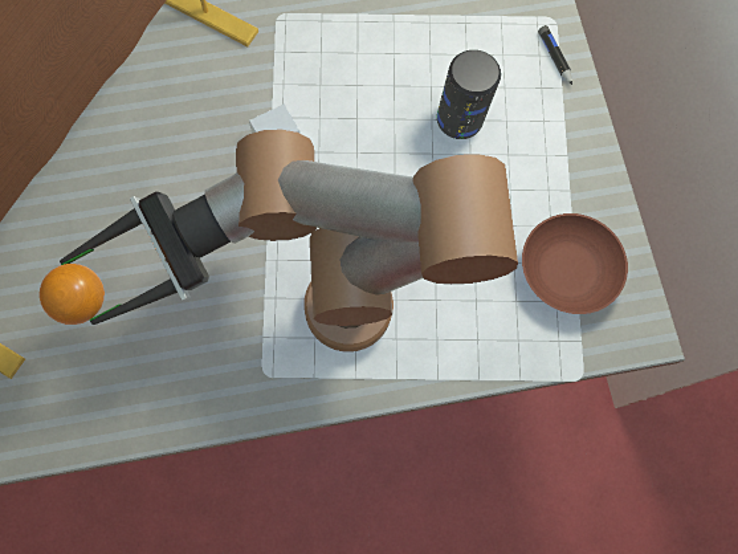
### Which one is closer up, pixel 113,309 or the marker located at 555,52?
pixel 113,309

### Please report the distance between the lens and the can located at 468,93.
92.2 cm

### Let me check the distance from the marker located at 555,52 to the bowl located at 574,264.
31.3 cm

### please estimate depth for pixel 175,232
78.3 cm

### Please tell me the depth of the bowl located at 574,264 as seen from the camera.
98.5 cm

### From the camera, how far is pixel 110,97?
103.4 cm

